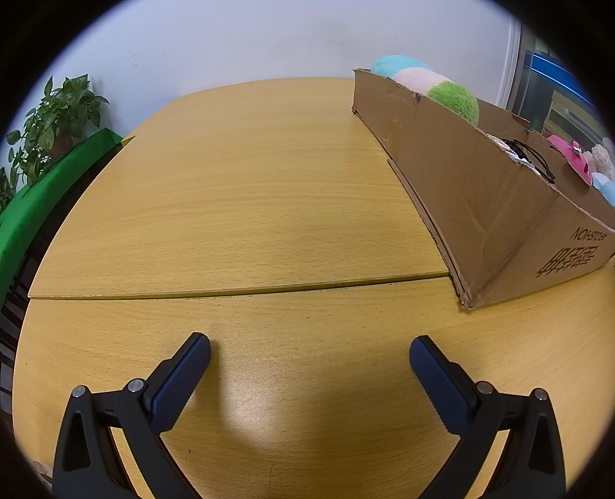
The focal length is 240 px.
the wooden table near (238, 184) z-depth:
0.193 m
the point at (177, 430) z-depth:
0.083 m
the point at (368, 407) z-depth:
0.095 m
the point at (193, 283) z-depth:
0.134 m
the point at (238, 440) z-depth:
0.085 m
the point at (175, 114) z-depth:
0.382 m
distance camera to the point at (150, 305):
0.124 m
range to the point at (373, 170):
0.208 m
